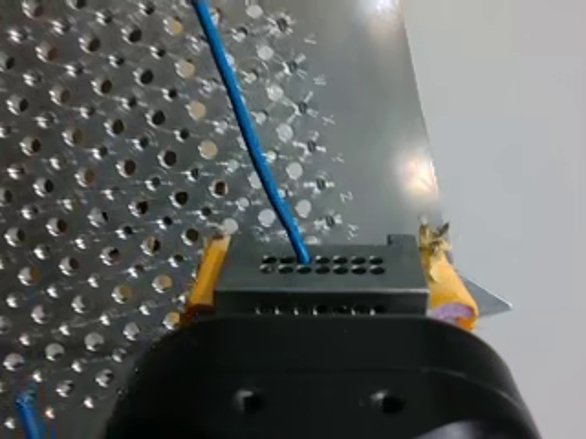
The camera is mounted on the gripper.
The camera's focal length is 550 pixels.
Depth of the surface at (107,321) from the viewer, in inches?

11.9 inches

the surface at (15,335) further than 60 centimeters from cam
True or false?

false

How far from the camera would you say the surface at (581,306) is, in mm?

334 millimeters

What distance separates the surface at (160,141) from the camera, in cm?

29.3 centimeters

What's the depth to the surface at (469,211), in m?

0.320 meters

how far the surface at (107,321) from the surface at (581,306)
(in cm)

28.1 centimeters

